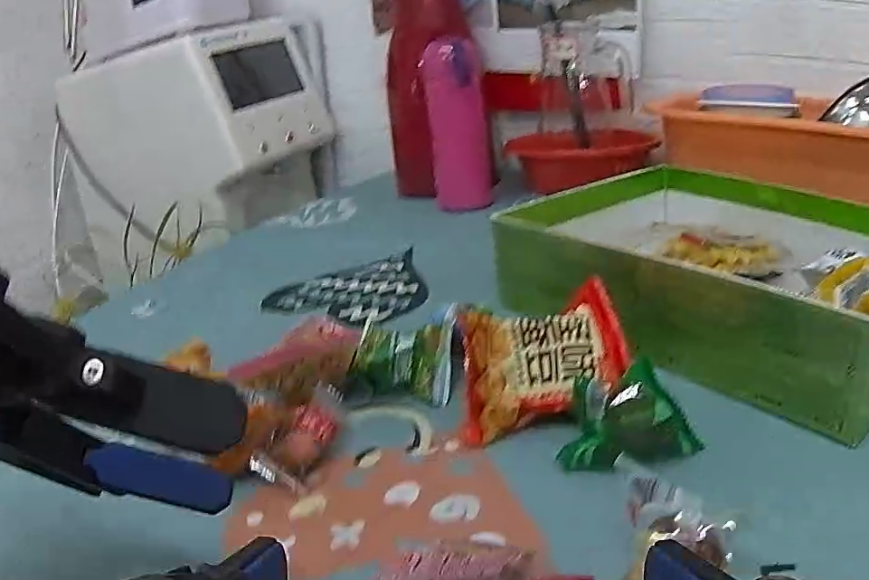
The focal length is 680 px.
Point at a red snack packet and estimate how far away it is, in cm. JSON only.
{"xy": [522, 366], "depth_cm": 34.3}
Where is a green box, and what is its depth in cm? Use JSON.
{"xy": [788, 354], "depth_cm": 30.1}
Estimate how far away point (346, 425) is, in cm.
36.2
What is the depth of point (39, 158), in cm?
98.6
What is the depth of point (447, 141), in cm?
69.4
